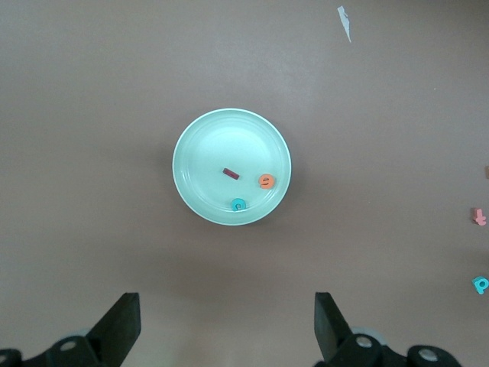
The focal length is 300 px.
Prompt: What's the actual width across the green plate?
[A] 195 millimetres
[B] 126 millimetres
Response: [A] 195 millimetres

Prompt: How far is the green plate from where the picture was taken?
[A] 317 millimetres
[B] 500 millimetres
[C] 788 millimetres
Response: [B] 500 millimetres

